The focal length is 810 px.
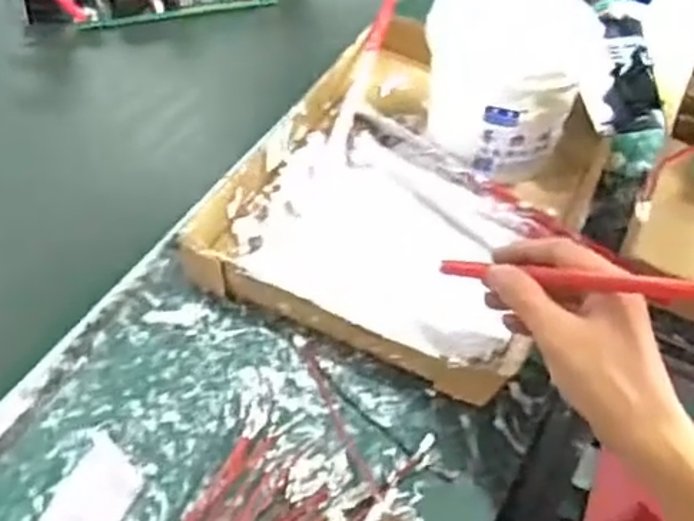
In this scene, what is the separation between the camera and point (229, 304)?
1.819 feet

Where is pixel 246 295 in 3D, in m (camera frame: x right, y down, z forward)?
(-0.065, 0.022, 0.545)

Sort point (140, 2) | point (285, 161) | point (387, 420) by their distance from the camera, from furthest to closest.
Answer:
1. point (140, 2)
2. point (285, 161)
3. point (387, 420)

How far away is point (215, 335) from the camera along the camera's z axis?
53.6cm

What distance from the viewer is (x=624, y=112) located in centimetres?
63.2

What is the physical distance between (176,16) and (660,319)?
52.3 centimetres

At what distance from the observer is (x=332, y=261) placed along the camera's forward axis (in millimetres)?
581

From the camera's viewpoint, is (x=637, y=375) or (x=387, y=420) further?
(x=387, y=420)

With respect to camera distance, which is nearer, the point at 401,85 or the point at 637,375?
the point at 637,375

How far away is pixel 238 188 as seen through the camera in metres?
0.590

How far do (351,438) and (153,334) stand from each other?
0.146 meters

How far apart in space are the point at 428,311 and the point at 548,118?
0.172 metres

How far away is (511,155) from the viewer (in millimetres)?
606

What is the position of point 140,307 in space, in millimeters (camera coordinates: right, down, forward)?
(-134, 30, 551)

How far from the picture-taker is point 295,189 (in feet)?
2.016

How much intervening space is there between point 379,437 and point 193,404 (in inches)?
4.52

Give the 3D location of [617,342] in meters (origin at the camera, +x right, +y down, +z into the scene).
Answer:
(0.140, 0.042, 0.410)

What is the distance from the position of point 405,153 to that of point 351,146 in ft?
0.144

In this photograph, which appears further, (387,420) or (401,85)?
(401,85)

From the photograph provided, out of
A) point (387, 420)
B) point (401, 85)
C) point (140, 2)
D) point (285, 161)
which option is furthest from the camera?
point (140, 2)

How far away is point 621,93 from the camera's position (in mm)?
637

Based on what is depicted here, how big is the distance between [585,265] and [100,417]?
297 millimetres

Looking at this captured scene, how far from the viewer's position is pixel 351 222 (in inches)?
23.47
